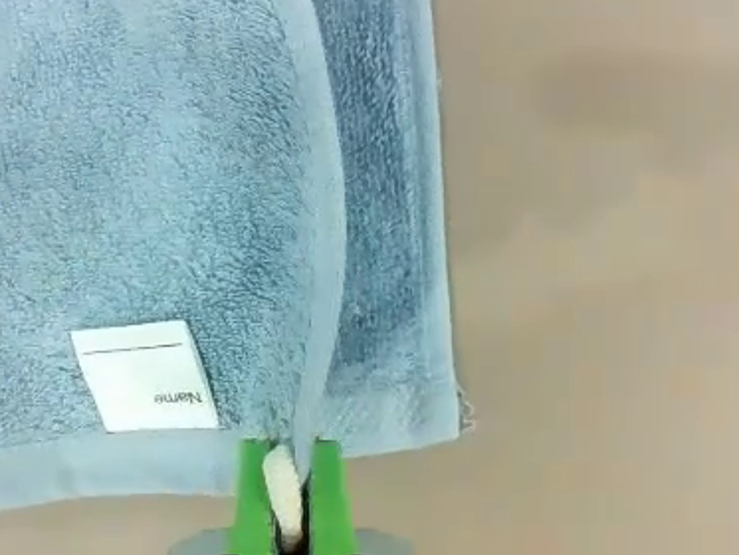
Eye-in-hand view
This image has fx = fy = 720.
the tag at pixel <145, 375> camera range (millimeters):
179
depth of the spot at pixel <185, 82> (millimeters):
152
camera distance difference the spot at pixel <553, 359> vs the spot at pixel <726, 14> (millimeters):
31
